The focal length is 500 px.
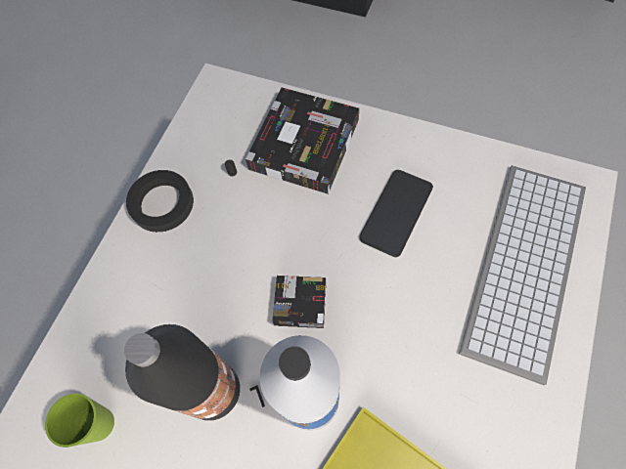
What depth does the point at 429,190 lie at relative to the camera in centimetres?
88.9

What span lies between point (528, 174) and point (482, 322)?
29.0 centimetres

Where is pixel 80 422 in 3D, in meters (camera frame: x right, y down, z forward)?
(-0.346, 0.280, 0.746)

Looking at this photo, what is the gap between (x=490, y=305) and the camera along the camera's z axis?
0.79m

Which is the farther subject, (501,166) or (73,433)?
(501,166)

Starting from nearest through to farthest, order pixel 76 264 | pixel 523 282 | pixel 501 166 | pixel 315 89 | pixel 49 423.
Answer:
pixel 49 423, pixel 523 282, pixel 501 166, pixel 76 264, pixel 315 89

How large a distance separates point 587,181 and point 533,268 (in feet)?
0.70

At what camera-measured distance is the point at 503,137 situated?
5.862ft

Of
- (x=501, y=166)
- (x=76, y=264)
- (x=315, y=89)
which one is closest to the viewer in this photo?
(x=501, y=166)

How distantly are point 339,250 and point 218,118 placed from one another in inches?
14.45

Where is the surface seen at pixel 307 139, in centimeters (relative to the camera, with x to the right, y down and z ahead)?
(-1.0, -17.3, 90.9)

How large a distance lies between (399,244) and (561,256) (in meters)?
0.26

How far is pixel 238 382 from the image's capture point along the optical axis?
29.84 inches

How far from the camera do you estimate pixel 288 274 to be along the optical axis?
0.84m

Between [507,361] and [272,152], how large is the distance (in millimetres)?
518

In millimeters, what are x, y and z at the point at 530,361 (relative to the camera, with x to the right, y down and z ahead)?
(326, 190, 751)

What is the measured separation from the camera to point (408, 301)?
2.672 feet

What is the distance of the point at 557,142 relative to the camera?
176.9 cm

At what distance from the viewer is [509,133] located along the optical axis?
1.79 meters

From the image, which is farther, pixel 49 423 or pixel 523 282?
pixel 523 282

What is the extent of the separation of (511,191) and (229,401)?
58.1cm

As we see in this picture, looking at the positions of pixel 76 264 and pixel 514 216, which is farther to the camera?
pixel 76 264

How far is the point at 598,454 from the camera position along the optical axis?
4.438 feet
